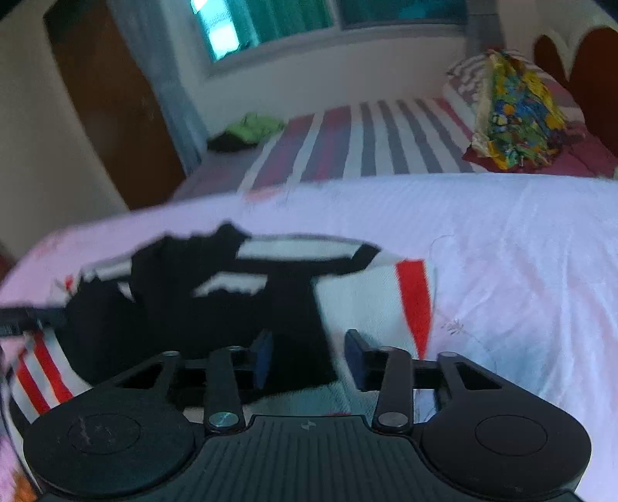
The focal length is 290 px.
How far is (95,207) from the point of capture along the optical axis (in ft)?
5.937

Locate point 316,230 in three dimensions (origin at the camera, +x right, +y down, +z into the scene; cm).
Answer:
(0.4, -3.3, 25.7)

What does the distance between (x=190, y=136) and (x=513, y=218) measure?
1678 mm

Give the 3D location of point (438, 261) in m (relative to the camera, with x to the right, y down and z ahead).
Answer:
(0.094, -0.005, 0.201)

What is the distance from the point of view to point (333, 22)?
1089 millimetres

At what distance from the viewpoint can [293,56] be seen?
4.024 ft

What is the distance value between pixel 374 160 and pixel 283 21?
1050mm

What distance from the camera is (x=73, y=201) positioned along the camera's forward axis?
160.4cm

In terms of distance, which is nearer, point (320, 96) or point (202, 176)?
point (202, 176)

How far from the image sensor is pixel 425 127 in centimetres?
97.7

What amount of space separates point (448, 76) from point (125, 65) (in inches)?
74.71

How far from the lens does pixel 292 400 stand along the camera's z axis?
0.505 feet

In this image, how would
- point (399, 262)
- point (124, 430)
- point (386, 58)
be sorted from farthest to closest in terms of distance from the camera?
1. point (386, 58)
2. point (399, 262)
3. point (124, 430)

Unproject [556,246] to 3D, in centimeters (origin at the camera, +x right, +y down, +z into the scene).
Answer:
(20.9, -1.8, 18.0)

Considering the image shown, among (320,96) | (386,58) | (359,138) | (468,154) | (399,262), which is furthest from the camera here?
(320,96)

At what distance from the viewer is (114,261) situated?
0.318 m

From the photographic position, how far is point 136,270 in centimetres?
28.2

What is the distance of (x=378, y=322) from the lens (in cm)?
17.4

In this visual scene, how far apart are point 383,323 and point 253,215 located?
0.192 m

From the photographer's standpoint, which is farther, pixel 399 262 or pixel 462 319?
pixel 399 262

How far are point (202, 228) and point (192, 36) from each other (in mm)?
1621

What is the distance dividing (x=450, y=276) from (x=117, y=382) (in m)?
0.201

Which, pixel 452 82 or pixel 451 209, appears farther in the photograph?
pixel 452 82
